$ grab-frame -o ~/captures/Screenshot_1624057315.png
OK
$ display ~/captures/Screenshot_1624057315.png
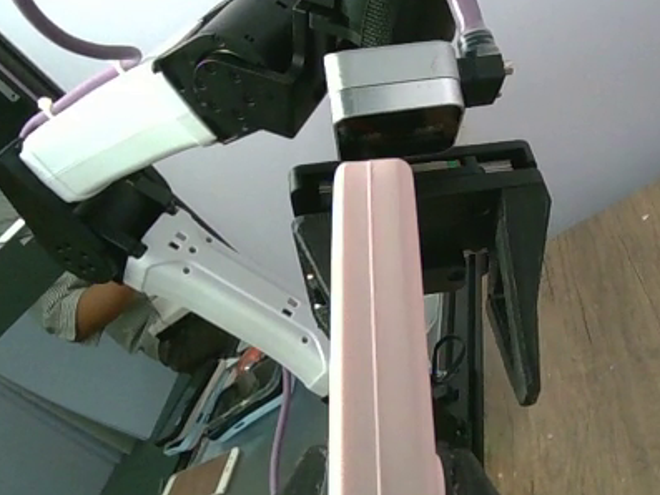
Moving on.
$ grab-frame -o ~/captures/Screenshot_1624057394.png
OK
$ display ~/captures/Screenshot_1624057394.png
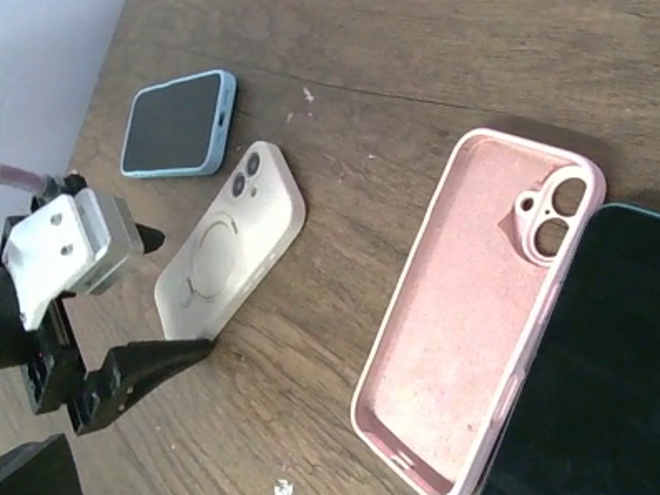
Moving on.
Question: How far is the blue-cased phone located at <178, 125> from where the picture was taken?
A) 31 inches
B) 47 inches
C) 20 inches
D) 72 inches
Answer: C

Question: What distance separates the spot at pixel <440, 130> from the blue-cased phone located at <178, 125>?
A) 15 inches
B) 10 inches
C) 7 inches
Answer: B

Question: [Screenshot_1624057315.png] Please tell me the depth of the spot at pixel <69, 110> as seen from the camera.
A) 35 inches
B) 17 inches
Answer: B

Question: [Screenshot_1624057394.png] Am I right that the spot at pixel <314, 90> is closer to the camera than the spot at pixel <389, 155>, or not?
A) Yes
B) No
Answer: B

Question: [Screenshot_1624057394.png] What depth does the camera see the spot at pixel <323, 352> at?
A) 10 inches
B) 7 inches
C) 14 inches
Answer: C

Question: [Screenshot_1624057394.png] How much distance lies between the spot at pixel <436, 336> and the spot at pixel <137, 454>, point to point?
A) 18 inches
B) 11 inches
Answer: B

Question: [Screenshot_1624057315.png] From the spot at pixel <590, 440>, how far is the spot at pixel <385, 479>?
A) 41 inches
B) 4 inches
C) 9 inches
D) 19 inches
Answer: D

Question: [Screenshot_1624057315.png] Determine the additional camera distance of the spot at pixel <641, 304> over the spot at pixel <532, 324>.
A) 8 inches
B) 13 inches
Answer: B

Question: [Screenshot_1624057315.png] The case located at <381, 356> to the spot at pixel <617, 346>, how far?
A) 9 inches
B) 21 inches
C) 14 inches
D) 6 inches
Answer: B

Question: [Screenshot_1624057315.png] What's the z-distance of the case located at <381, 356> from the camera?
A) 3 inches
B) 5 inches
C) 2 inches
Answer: A

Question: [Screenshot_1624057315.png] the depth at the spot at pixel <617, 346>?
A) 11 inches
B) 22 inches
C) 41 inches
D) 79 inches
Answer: B

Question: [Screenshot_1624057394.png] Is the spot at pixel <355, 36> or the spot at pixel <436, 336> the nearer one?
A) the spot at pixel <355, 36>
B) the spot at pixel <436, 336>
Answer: B

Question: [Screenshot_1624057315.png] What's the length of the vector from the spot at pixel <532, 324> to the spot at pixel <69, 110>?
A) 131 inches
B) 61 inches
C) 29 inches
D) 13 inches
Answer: D

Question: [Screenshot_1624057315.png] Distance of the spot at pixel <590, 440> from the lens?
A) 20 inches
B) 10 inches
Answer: A

